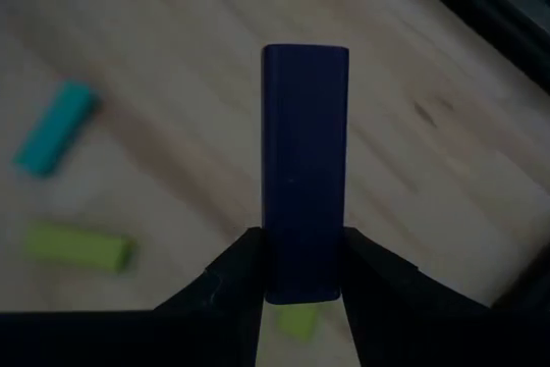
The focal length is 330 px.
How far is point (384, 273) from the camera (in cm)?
7.3
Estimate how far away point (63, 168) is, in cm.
26.3
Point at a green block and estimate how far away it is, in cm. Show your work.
Pixel: (62, 244)
Edges: (27, 238), (129, 255)
Span in the image = sqrt((129 - 27)**2 + (255 - 238)**2) = 103 px
Actual span ~ 7.6 cm
Distance from the camera = focal length * actual span / span in the image = 330 * 7.6 / 103 = 24.3 cm
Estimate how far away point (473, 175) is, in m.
0.254
